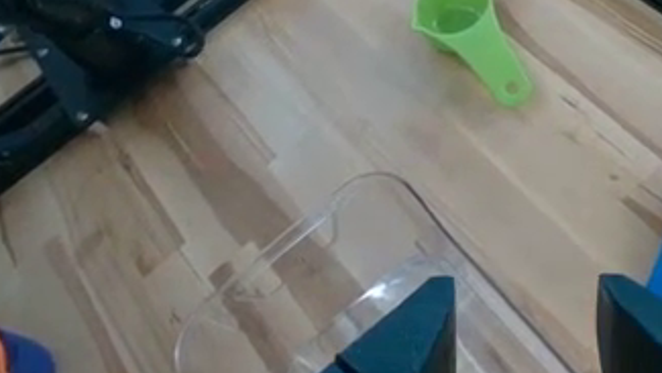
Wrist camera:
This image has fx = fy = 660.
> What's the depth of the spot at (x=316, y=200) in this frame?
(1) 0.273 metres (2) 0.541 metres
2
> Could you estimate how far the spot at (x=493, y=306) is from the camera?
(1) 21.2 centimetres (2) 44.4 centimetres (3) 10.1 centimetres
2
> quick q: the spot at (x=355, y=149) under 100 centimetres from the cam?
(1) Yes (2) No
1
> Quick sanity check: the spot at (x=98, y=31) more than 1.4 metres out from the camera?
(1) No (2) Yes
1
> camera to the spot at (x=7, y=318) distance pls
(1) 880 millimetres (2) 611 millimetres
2
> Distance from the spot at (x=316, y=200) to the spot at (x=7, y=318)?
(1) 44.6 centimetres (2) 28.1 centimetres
2
